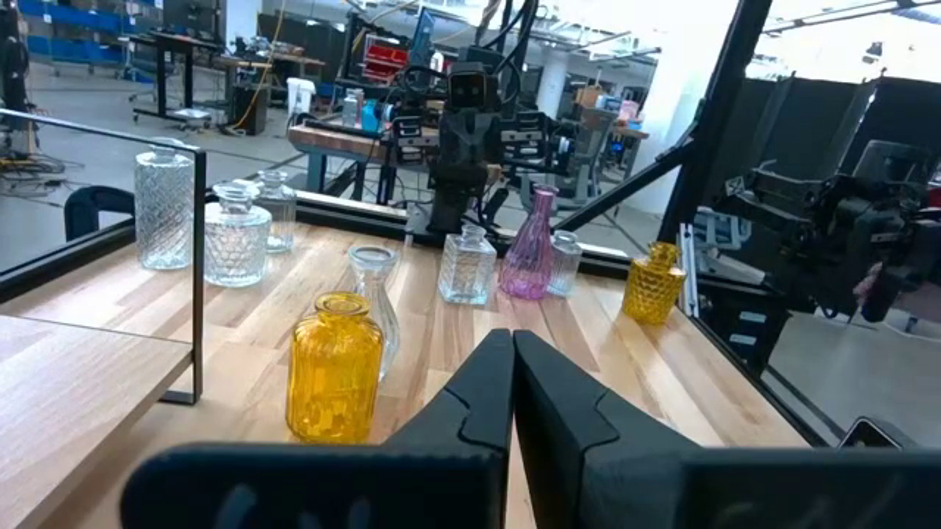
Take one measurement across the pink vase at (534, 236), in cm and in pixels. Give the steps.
Real size ≈ 14.8 cm
Opposite edges: (520, 297), (547, 186)
Apparent size = √((547 - 520)² + (297 - 186)²) = 114 px
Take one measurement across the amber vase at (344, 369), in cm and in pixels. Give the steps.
Real size ≈ 5.7 cm
Opposite edges: (290, 363), (377, 373)
Apparent size = √((377 - 290)² + (373 - 363)²) = 88 px
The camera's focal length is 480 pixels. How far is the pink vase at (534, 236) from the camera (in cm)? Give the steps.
Depth = focal length · real size / apparent size = 480 · 14.8 / 114 = 62.3 cm
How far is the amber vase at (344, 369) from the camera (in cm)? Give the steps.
Depth = focal length · real size / apparent size = 480 · 5.7 / 88 = 31.1 cm
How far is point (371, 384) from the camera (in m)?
0.323
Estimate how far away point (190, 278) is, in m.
0.505
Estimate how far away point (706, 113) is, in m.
0.716
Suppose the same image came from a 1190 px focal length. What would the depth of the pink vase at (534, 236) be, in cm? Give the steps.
Depth = focal length · real size / apparent size = 1190 · 14.8 / 114 = 154.5 cm
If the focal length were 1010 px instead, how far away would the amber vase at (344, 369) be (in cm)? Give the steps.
Depth = focal length · real size / apparent size = 1010 · 5.7 / 88 = 65.4 cm
